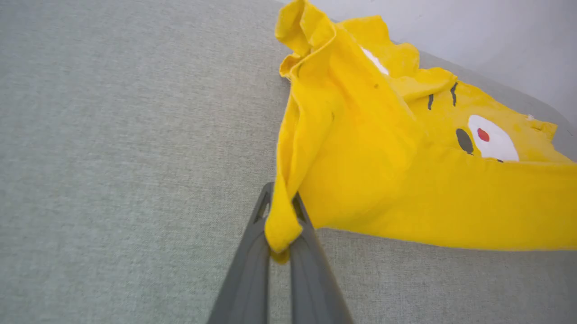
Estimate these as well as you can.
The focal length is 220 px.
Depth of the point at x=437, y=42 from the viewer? 0.483 metres
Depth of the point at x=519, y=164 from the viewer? 0.235 metres
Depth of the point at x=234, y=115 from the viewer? 0.188 metres
